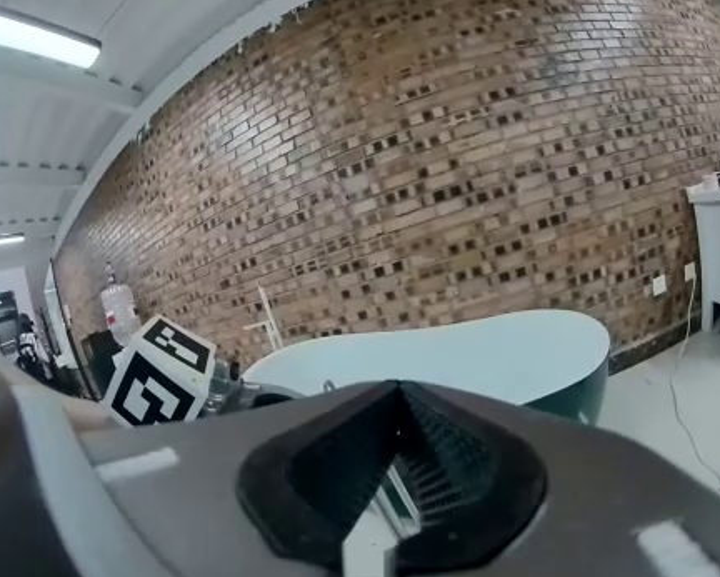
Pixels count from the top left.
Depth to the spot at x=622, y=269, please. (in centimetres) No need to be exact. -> 79cm
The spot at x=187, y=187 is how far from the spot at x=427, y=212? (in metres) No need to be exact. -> 1.49m
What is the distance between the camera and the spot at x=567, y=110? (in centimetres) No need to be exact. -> 71cm
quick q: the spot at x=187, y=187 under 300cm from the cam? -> yes
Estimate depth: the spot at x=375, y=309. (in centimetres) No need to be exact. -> 120cm
